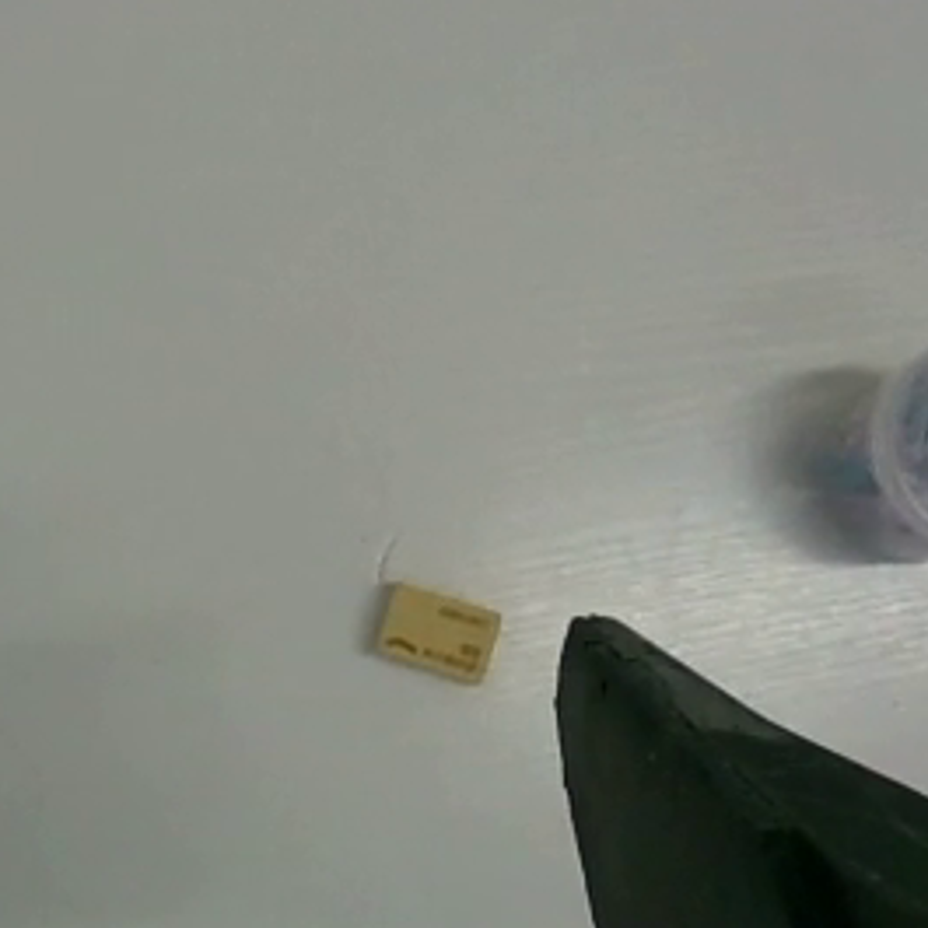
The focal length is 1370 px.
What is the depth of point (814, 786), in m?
0.095
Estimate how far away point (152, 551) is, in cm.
40.7
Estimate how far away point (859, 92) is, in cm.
41.9
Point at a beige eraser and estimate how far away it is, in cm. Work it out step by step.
Pixel: (435, 632)
Edges: (384, 617), (492, 649)
Size in pixels = √((492 - 384)² + (649 - 617)²) = 113 px
True size ≈ 3.2 cm
Distance = focal length × true size / size in pixels = 1370 × 3.2 / 113 = 38.8 cm
